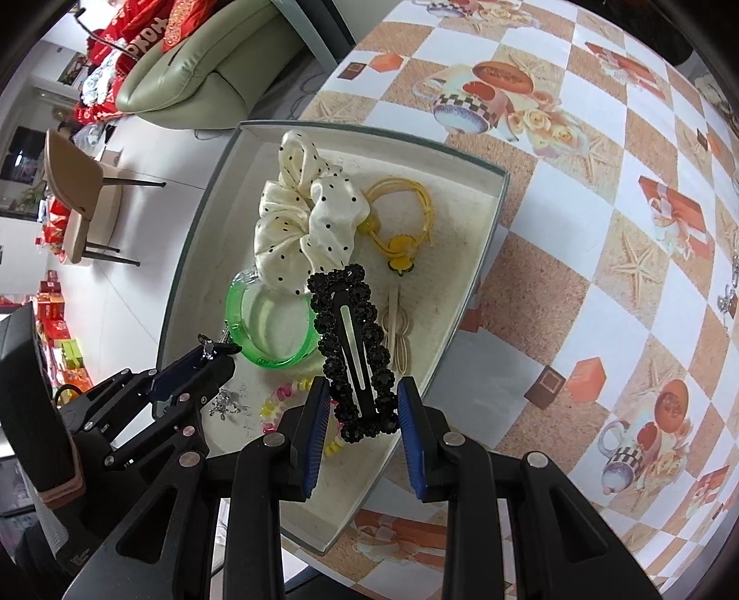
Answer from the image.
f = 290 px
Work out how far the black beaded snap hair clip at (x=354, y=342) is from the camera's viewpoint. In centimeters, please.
12.3
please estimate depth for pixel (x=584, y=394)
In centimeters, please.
13.9
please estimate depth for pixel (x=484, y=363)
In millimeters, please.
163
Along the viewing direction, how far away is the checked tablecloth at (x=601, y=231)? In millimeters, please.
134
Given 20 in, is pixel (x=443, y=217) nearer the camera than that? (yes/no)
Yes.
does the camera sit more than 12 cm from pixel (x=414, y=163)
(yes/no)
Yes.
